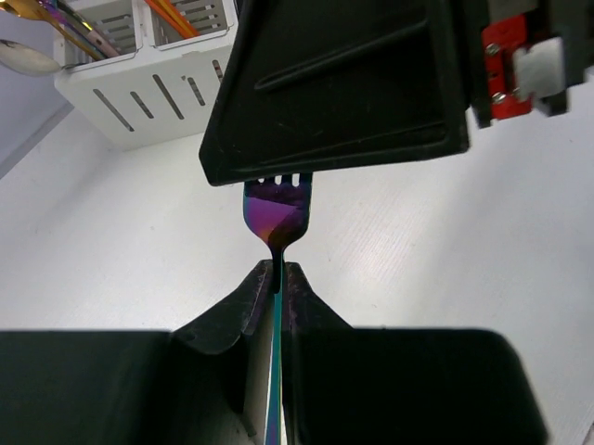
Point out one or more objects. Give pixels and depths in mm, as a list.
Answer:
- iridescent blue-purple fork [276,215]: 124 mm
- white container [153,93]: 382 mm

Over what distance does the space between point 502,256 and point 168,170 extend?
401 mm

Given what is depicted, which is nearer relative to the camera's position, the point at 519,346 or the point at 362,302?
the point at 519,346

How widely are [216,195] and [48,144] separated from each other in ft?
0.818

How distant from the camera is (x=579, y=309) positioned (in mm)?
366

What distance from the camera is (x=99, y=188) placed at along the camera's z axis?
0.452 m

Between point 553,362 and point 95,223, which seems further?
point 95,223

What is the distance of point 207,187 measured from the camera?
442 mm

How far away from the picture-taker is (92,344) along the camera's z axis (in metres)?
0.033

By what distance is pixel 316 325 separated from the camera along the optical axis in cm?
8.4

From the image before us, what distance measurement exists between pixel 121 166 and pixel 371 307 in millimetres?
352

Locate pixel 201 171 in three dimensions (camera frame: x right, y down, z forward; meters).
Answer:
(-0.113, -0.070, 0.449)

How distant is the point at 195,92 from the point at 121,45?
110 mm

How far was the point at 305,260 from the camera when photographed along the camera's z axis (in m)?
0.404

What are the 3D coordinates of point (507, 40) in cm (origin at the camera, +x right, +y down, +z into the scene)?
(4.1, -3.6, 6.9)

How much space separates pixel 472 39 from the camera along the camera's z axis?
71mm

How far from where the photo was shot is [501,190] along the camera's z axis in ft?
1.350

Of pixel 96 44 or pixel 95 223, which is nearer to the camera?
pixel 96 44
